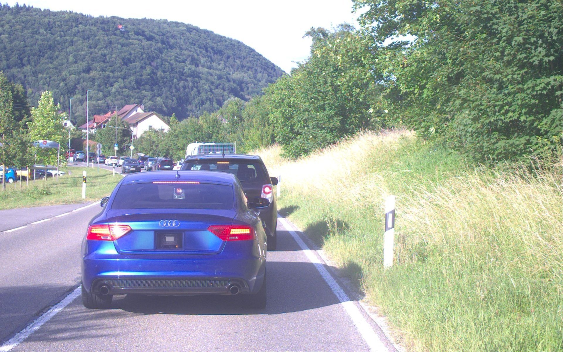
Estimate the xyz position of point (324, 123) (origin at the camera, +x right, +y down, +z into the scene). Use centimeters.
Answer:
(272, -299, 6127)

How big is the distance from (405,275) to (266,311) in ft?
7.68

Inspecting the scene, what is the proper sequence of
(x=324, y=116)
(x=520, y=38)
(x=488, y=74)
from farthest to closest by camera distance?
(x=324, y=116) → (x=488, y=74) → (x=520, y=38)

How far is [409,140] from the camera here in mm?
41311

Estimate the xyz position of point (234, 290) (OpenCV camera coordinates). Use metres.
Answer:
(-0.42, 1.08, 9.24)

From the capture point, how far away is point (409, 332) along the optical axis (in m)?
8.66

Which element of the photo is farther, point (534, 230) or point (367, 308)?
point (534, 230)

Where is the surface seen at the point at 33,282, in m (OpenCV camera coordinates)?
(-2.97, 1.32, 12.13)

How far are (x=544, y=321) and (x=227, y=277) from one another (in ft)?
9.27

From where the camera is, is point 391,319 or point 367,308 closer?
point 391,319

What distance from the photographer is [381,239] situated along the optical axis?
16.8m

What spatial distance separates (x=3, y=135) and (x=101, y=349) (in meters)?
56.2

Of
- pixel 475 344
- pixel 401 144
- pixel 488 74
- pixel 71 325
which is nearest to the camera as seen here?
pixel 475 344

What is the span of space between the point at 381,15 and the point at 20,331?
22.3 metres

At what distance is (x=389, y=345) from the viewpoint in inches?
329

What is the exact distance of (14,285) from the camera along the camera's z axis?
38.8 feet

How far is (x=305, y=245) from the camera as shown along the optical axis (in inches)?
711

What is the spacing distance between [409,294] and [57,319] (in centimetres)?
353

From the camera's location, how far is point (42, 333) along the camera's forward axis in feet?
28.6

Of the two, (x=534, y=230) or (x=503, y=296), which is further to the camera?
(x=534, y=230)

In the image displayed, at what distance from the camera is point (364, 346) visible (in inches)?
333

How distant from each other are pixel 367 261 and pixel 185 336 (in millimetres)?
5379

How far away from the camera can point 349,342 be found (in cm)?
837
